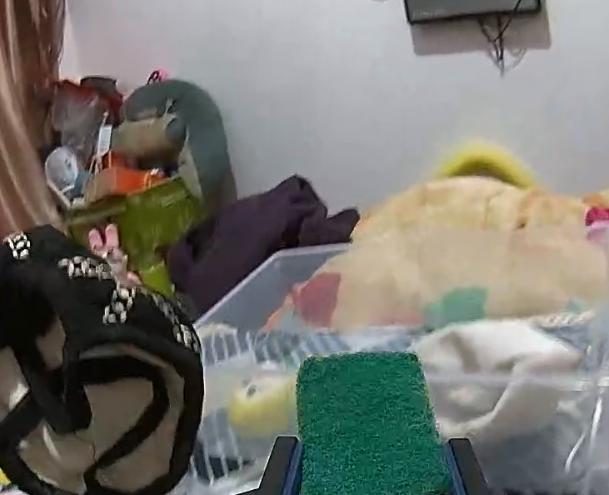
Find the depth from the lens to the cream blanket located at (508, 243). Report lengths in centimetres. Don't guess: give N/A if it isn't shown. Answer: 32.3 cm
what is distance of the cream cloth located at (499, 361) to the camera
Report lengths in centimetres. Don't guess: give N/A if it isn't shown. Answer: 19.6 cm
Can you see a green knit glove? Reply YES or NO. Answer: NO
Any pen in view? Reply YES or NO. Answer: NO
